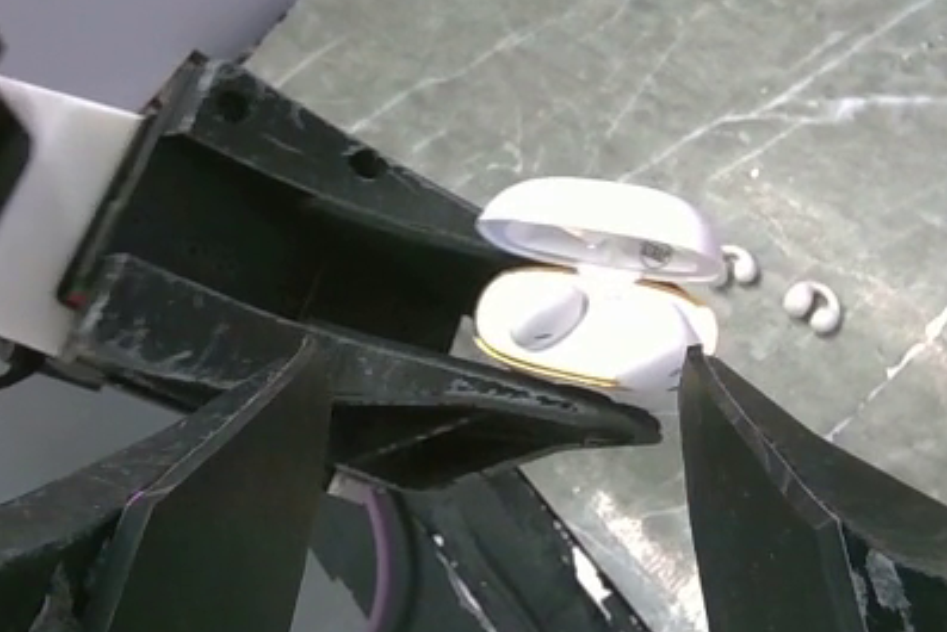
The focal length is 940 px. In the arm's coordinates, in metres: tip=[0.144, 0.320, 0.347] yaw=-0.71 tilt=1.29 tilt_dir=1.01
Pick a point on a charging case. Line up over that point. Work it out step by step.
Charging case: at (619, 244)
Spot straight below the gripper: (640, 441)
Error right in the picture ≈ 0.006 m, after correcting for the viewing angle (in raw pixels, the point is left of the landing spot)
Error up in the picture ≈ 0.034 m
Picture right, in the arm's axes = (cos(yaw), sin(yaw)) = (cos(-0.71), sin(-0.71)) = (0.758, -0.652)
Picture up, in the arm's axes = (-sin(yaw), cos(yaw)) = (0.652, 0.758)
Move = error right · picture right + error up · picture up = 0.006 · (0.758, -0.652) + 0.034 · (0.652, 0.758) = (0.027, 0.022) m
Goal = tip + move = (0.144, 0.320) + (0.027, 0.022) = (0.171, 0.342) m
Length of the move = √(0.027² + 0.022²) = 0.035 m
Lined up before the move (within 0.02 m)? 0.035 ≥ 0.02, so no
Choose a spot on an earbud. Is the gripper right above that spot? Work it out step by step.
Earbud: at (554, 308)
Spot straight below the gripper: (640, 441)
Error right in the picture ≈ -0.009 m
Error up in the picture ≈ 0.024 m
Picture right, in the arm's axes = (cos(yaw), sin(yaw)) = (cos(-0.71), sin(-0.71)) = (0.758, -0.652)
Picture up, in the arm's axes = (-sin(yaw), cos(yaw)) = (0.652, 0.758)
Move = error right · picture right + error up · picture up = -0.009 · (0.758, -0.652) + 0.024 · (0.652, 0.758) = (0.009, 0.024) m
Goal = tip + move = (0.144, 0.320) + (0.009, 0.024) = (0.153, 0.344) m
Length of the move = √(0.009² + 0.024²) = 0.026 m
Lined up (within 0.02 m)? 0.026 ≥ 0.02, so no
